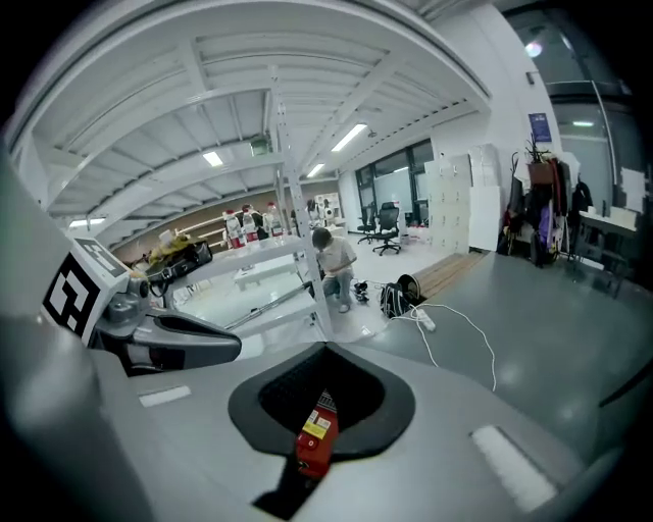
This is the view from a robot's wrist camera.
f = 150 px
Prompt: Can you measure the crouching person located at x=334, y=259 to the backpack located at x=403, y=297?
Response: Approx. 81.7 cm.

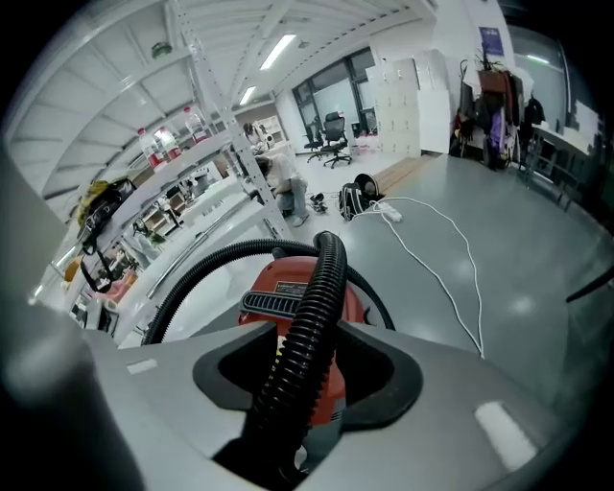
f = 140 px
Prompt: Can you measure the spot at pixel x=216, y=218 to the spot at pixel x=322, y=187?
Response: Approx. 187.8 cm.

